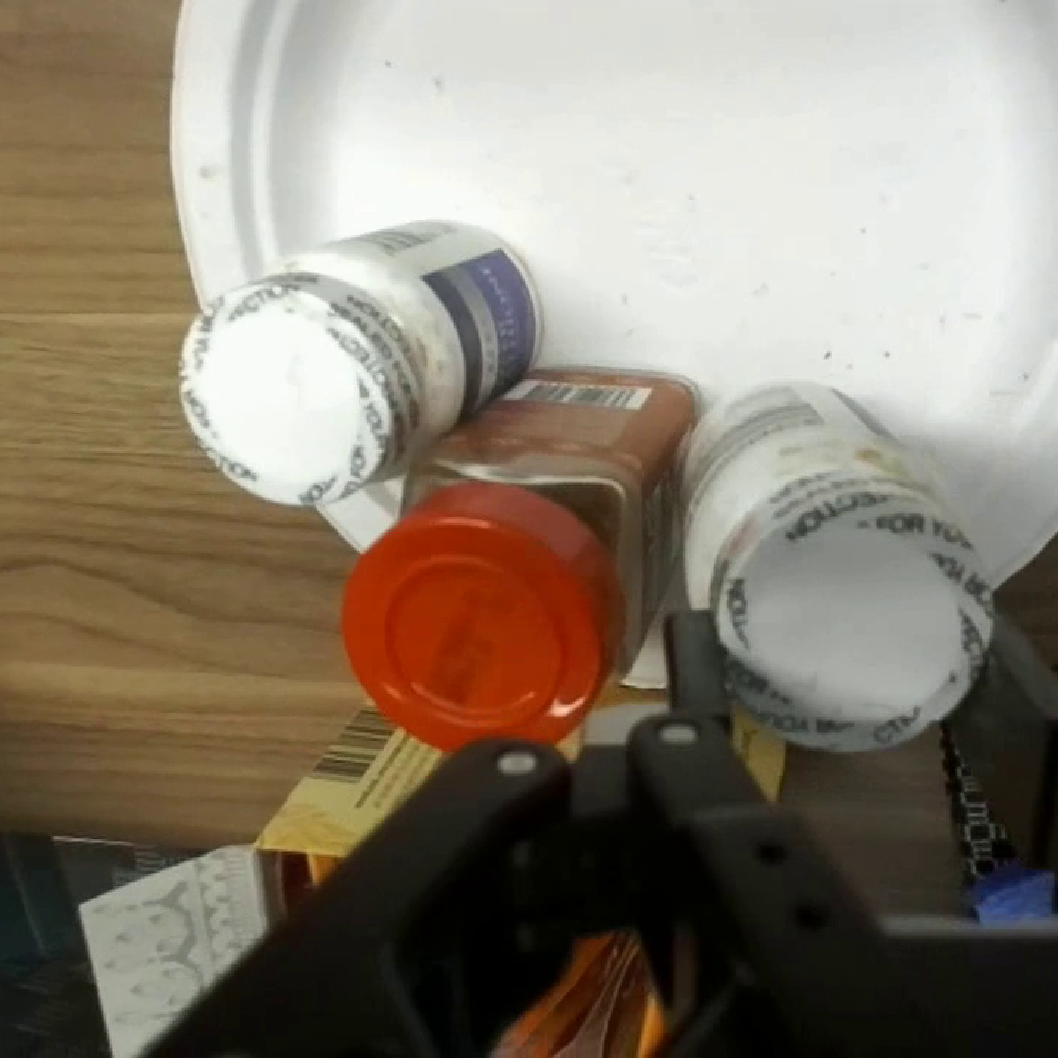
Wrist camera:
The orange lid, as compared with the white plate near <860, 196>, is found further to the left in the image.
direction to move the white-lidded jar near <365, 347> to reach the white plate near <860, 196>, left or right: right
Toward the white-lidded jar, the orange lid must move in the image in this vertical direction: up.
